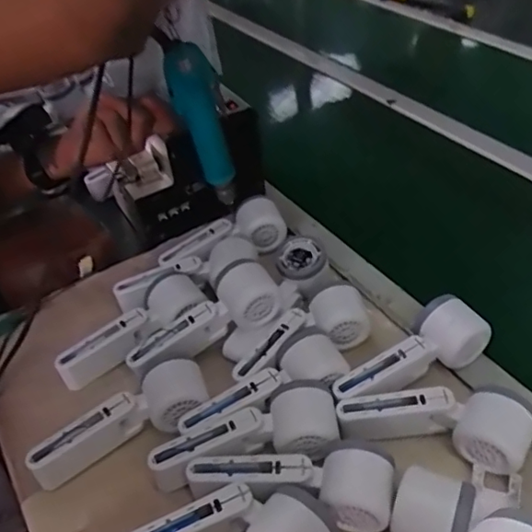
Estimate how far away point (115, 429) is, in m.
0.51
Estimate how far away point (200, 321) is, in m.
0.57
